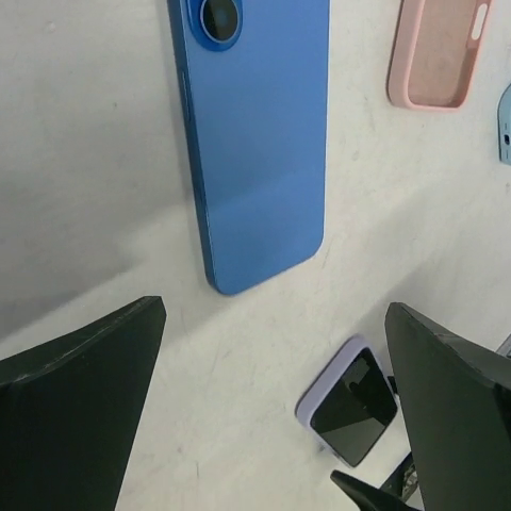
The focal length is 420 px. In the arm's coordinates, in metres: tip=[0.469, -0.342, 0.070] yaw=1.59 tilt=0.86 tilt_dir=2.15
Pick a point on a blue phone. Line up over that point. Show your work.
Blue phone: at (250, 55)
Spot straight below the gripper: (193, 260)
Gap right in the picture ≈ 0.028 m
Gap up in the picture ≈ 0.080 m
Picture right, in the arm's axes = (cos(yaw), sin(yaw)) = (cos(1.59), sin(1.59)) = (-0.019, 1.000)
Picture up, in the arm's axes = (-sin(yaw), cos(yaw)) = (-1.000, -0.019)
Move = gap right · picture right + gap up · picture up = 0.028 · (-0.019, 1.000) + 0.080 · (-1.000, -0.019) = (-0.081, 0.026) m
New position = tip + move = (0.469, -0.342) + (-0.081, 0.026) = (0.388, -0.316) m
Length of the move = √((-0.081)² + 0.026²) = 0.085 m
Lined up already (within 0.02 m)? 0.085 ≥ 0.02, so no
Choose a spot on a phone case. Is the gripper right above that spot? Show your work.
Phone case: at (440, 34)
Spot straight below the gripper: (193, 260)
Gap right in the picture ≈ 0.165 m
Gap up in the picture ≈ 0.091 m
Picture right, in the arm's axes = (cos(yaw), sin(yaw)) = (cos(1.59), sin(1.59)) = (-0.019, 1.000)
Picture up, in the arm's axes = (-sin(yaw), cos(yaw)) = (-1.000, -0.019)
Move = gap right · picture right + gap up · picture up = 0.165 · (-0.019, 1.000) + 0.091 · (-1.000, -0.019) = (-0.094, 0.163) m
New position = tip + move = (0.469, -0.342) + (-0.094, 0.163) = (0.375, -0.179) m
Length of the move = √((-0.094)² + 0.163²) = 0.188 m
Lined up (within 0.02 m)? 0.188 ≥ 0.02, so no
